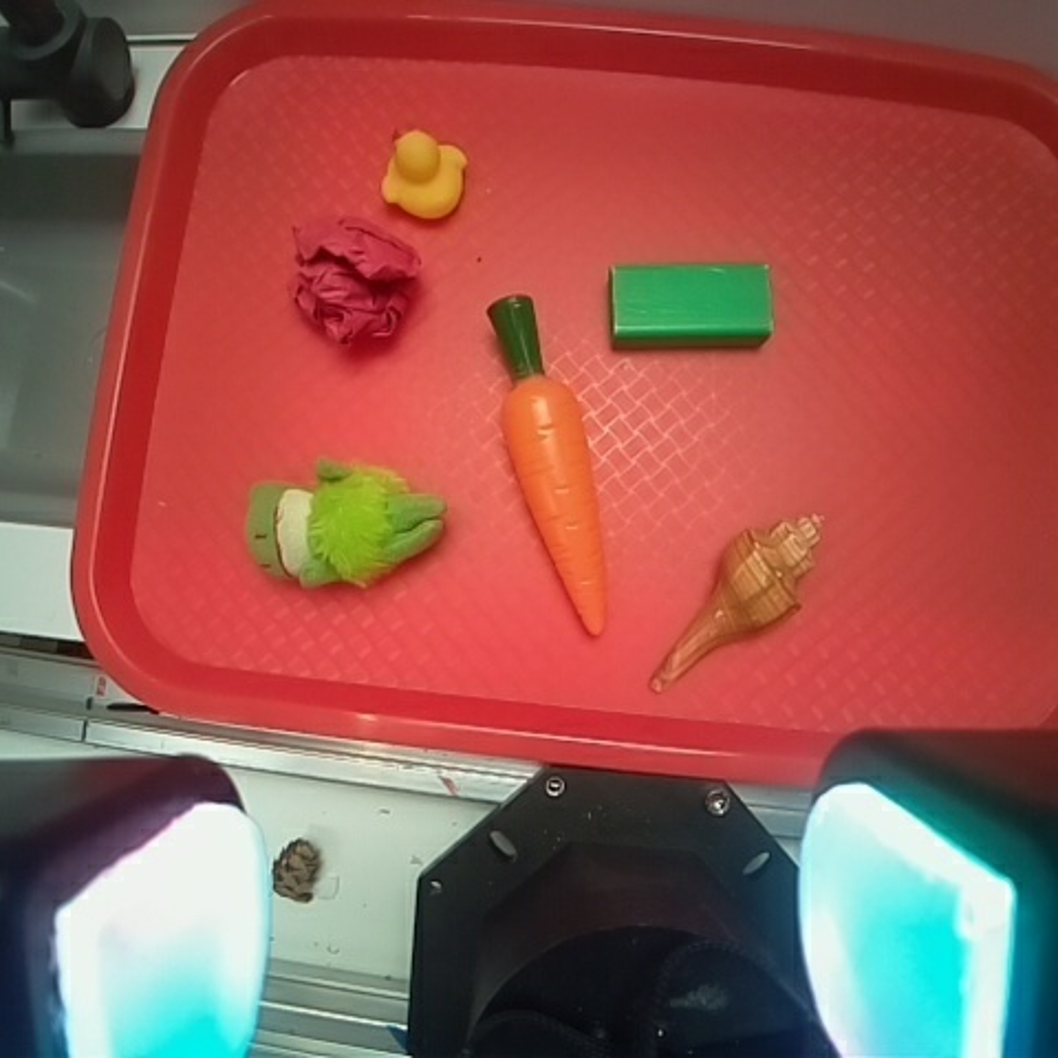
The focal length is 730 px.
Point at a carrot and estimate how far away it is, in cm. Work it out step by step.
Location: (558, 472)
Edges: (511, 299), (595, 636)
Span in the image = √((595 − 511)² + (636 − 299)²) = 347 px
Actual span ≈ 13.4 cm
Depth = focal length × actual span / span in the image = 730 × 13.4 / 347 = 28.2 cm
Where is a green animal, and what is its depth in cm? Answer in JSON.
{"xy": [338, 527], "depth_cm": 26.3}
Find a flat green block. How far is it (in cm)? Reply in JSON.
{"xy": [693, 307], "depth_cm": 28.7}
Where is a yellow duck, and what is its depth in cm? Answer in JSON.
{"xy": [426, 173], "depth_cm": 29.1}
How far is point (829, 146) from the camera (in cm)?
30.3
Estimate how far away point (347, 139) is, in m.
0.31
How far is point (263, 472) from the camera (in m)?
0.30
